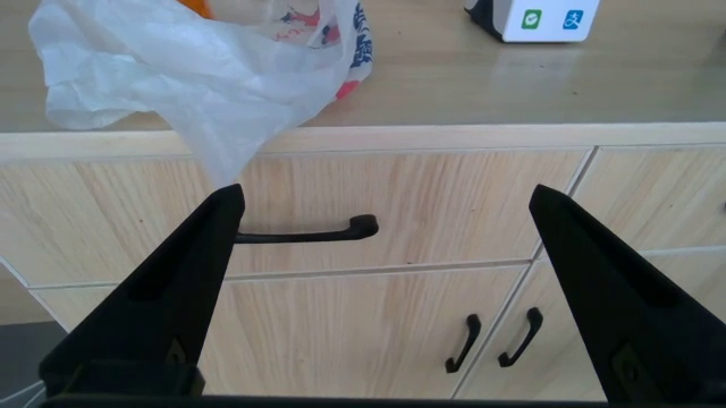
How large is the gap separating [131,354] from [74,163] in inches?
8.10

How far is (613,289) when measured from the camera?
0.086 metres

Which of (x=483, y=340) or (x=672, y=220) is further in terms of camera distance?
(x=483, y=340)

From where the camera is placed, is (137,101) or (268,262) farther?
(268,262)

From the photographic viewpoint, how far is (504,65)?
321 millimetres

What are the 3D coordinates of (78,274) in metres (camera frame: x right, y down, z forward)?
(-0.222, 0.052, 0.290)

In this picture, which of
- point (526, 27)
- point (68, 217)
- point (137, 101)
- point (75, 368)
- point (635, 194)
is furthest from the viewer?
point (526, 27)

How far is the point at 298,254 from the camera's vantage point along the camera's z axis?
0.959 ft

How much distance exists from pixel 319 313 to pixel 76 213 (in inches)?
8.28

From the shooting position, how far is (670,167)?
0.279 metres

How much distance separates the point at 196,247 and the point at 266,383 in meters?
0.432

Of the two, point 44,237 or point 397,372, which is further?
point 397,372

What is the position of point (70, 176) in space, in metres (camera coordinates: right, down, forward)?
(-0.177, -0.020, 0.225)

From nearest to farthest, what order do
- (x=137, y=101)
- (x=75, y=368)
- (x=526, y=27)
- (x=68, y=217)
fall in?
(x=75, y=368)
(x=137, y=101)
(x=68, y=217)
(x=526, y=27)

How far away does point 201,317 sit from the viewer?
94 millimetres

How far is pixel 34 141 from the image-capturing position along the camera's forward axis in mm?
207

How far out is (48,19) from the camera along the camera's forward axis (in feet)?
0.523

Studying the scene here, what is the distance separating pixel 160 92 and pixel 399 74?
184 mm

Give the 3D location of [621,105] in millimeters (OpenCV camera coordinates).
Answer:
(191, -76, 275)

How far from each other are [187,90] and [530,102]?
0.224m

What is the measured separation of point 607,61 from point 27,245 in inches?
19.66

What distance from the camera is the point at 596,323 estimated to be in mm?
91

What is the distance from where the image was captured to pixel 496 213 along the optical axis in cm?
28.8
